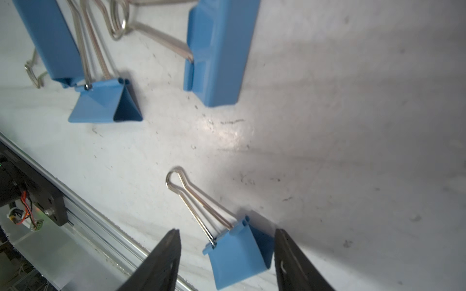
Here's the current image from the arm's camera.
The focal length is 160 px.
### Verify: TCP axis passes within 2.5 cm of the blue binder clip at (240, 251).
yep

